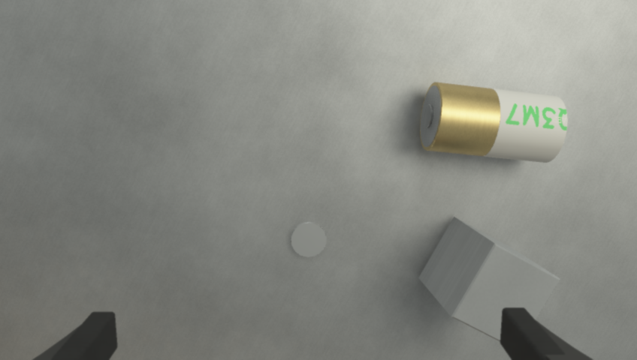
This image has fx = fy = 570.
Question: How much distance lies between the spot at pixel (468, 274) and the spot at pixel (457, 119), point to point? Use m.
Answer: 0.070 m.

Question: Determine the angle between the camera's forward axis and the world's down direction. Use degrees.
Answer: 11°.

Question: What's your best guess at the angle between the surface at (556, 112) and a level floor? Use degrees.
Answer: 32°.

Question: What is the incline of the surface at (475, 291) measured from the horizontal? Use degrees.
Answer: 0°.

